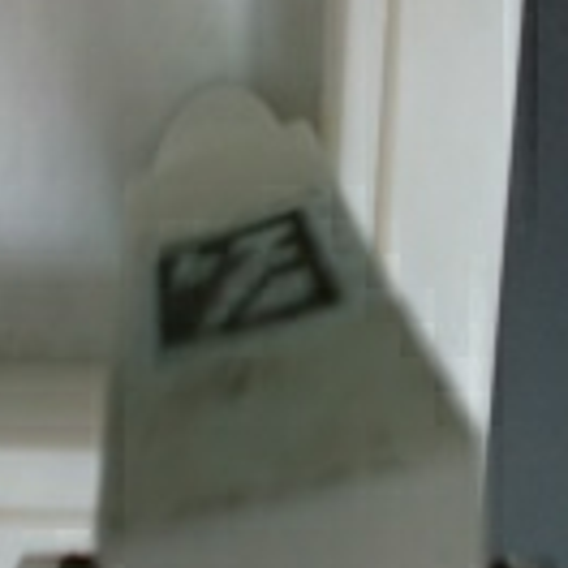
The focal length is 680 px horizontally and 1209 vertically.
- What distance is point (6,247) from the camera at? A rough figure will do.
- about 134 mm
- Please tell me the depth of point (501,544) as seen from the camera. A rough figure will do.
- about 165 mm
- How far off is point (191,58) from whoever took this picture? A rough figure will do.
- about 133 mm
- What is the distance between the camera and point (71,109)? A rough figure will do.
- about 131 mm
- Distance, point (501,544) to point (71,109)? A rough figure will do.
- about 112 mm
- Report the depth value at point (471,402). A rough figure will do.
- about 126 mm
